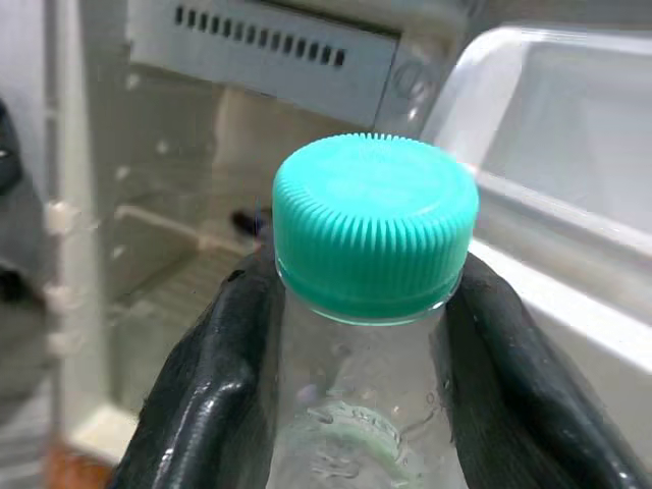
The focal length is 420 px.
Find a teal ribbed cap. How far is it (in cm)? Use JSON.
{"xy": [377, 211], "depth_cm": 6.1}
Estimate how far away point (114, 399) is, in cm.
71.2
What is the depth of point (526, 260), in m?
0.210
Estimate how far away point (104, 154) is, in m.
0.532
